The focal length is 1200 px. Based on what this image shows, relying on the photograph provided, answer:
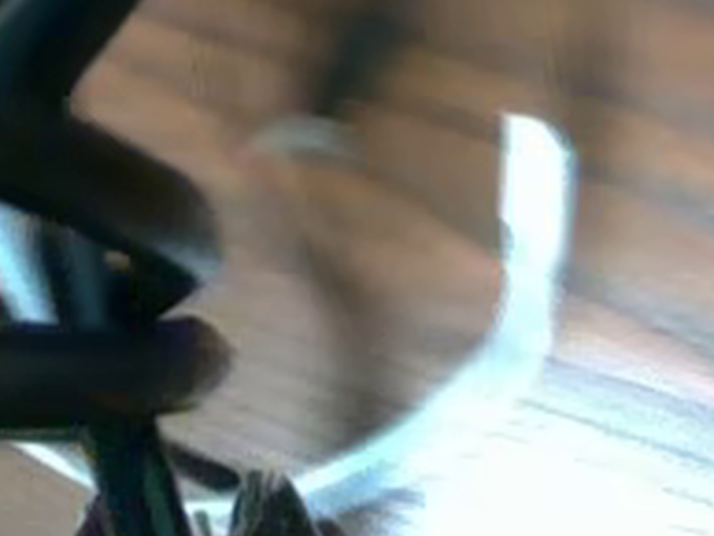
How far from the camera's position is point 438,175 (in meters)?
0.208

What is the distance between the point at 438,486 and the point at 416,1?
0.083 meters

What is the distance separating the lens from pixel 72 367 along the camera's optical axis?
86 mm

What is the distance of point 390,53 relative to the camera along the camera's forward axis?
20.9cm

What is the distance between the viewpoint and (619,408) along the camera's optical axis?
199 millimetres

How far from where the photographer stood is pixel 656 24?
192 mm

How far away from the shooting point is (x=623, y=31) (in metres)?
0.194

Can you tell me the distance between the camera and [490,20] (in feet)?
0.663

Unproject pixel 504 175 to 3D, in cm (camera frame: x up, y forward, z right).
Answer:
(1.6, 20.3, 2.4)

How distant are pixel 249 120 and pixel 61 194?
0.136 m

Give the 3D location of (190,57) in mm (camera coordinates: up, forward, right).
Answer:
(40, 226, -32)

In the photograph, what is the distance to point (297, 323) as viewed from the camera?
22.1 centimetres

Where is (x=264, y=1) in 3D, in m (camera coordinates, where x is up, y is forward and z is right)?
(0.049, 0.218, -0.017)

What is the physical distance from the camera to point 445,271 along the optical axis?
20.9 cm

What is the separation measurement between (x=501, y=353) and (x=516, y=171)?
3.0 centimetres

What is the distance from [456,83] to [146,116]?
63 millimetres

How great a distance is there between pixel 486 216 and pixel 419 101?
23 mm

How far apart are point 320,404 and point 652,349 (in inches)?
2.31
